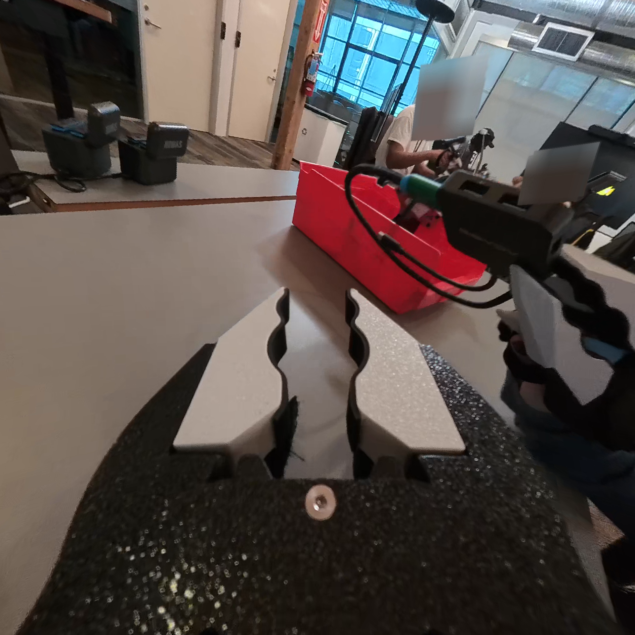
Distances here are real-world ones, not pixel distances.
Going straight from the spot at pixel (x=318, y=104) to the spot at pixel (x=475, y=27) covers 336.8 cm.
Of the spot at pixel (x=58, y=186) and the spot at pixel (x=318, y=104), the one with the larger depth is the spot at pixel (x=318, y=104).
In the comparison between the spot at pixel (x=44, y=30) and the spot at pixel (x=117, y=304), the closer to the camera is the spot at pixel (x=117, y=304).
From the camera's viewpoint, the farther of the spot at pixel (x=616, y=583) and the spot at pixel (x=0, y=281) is the spot at pixel (x=616, y=583).
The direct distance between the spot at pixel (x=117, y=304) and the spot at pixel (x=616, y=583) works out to 61.6 cm.
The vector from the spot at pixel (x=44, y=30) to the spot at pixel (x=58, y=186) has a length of 130.0 cm.
